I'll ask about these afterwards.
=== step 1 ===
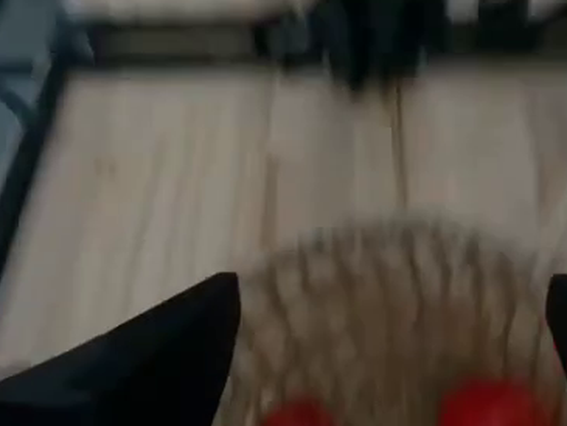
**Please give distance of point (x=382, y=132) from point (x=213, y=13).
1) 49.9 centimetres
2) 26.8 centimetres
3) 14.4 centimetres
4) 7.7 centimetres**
2

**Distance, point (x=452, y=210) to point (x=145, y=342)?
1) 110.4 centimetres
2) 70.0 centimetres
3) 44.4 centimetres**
3

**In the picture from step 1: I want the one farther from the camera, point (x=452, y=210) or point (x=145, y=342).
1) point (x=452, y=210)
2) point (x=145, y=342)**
1

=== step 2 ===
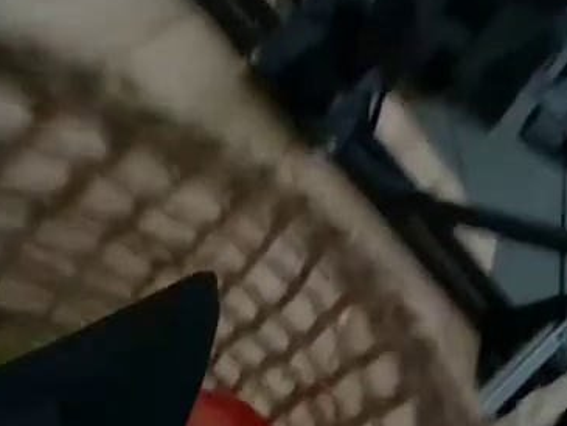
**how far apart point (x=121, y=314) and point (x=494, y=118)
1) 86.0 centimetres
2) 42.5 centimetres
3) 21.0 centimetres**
3

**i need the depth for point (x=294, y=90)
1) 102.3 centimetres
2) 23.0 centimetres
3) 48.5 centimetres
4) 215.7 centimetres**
3

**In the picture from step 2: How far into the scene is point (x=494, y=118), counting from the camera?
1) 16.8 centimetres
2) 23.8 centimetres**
2

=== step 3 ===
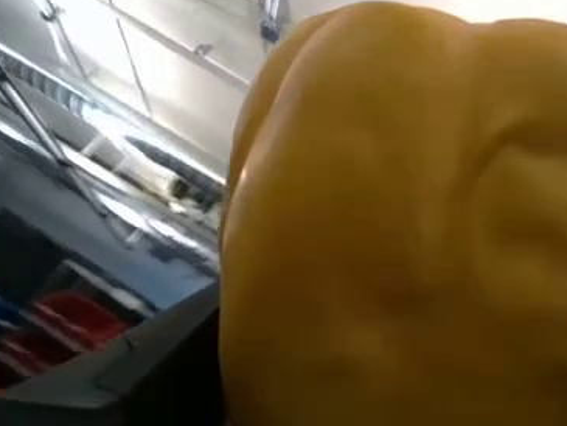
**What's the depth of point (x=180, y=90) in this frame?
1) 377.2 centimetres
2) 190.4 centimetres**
1

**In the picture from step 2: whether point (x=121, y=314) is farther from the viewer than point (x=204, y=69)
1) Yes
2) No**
2

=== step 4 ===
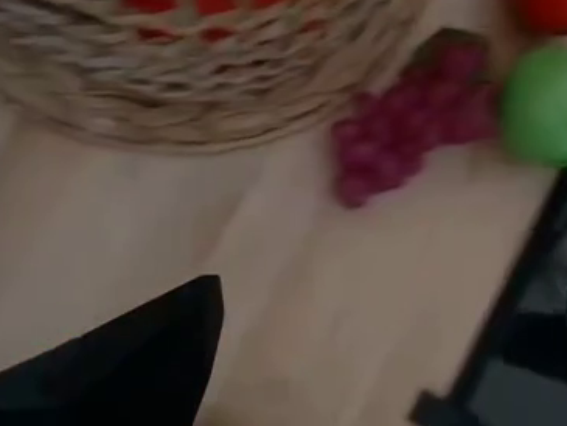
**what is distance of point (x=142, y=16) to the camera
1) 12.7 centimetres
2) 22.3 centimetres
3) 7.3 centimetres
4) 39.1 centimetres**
2

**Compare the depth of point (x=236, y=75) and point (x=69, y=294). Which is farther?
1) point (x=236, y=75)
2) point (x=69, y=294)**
2

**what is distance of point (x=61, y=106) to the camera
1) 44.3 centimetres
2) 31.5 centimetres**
2

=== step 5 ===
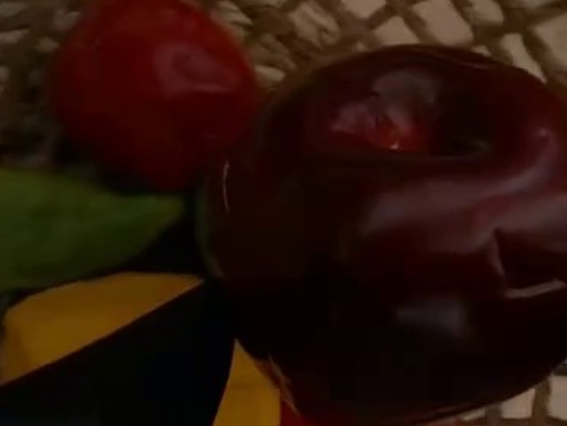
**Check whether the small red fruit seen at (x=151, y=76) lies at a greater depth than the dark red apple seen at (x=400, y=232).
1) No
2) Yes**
2

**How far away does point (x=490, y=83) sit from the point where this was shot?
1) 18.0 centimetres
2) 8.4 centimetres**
2

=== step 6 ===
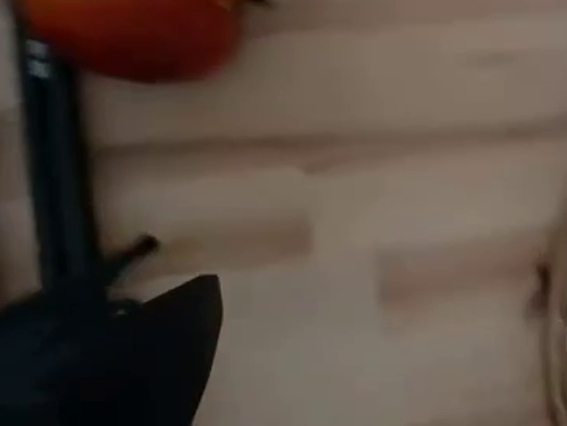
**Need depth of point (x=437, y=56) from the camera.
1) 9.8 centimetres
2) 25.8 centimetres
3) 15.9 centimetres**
2

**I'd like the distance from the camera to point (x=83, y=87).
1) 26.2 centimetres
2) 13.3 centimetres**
1

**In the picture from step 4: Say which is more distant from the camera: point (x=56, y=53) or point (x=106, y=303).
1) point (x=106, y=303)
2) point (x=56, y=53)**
1

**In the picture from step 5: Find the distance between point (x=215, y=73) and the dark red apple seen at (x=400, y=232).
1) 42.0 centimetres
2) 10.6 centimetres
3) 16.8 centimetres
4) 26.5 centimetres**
2

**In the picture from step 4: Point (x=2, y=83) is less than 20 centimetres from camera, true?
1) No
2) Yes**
1

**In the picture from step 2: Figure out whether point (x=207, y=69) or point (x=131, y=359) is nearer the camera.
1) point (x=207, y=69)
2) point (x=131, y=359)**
2

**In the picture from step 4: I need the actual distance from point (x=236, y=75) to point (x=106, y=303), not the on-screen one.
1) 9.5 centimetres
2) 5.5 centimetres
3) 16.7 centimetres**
3

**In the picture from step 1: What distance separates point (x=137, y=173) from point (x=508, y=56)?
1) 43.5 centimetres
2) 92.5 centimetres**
1

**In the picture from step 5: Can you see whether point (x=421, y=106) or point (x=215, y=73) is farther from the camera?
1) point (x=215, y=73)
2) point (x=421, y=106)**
1

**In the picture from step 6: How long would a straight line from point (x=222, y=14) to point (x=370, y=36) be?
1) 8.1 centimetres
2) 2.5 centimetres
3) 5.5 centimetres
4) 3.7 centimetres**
1

